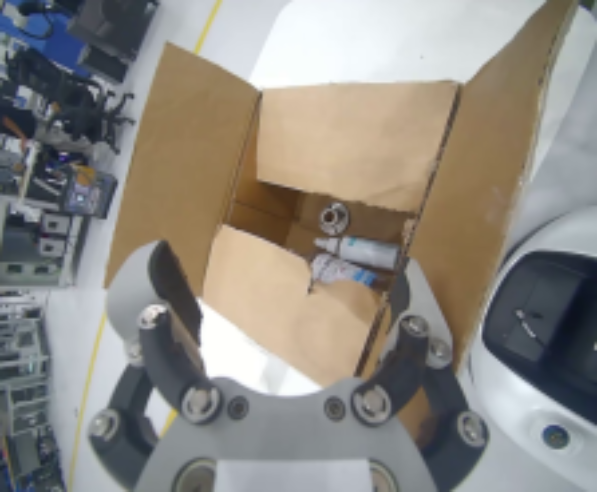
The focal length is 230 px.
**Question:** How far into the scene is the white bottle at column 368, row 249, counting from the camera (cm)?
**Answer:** 32.1 centimetres

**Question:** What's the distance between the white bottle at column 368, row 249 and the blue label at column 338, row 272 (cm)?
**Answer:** 5.3 centimetres

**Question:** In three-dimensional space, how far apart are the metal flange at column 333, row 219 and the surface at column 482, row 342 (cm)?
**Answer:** 48.5 centimetres

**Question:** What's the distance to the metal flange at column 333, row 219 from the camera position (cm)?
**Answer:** 37.9 centimetres

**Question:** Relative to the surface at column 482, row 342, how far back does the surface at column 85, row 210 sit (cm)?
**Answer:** 158.1 centimetres

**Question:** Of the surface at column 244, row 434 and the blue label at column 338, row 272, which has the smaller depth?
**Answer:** the surface at column 244, row 434

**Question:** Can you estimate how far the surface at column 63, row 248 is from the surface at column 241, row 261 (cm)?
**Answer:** 339.8 centimetres

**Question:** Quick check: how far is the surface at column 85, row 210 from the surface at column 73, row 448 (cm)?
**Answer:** 316.4 centimetres

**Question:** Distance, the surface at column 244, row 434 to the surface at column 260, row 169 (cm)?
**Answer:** 30.4 centimetres

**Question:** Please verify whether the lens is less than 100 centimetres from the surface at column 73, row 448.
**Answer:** no

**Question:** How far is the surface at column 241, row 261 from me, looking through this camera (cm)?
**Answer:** 28.0 centimetres

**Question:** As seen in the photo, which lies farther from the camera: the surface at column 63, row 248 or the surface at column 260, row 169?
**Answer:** the surface at column 63, row 248

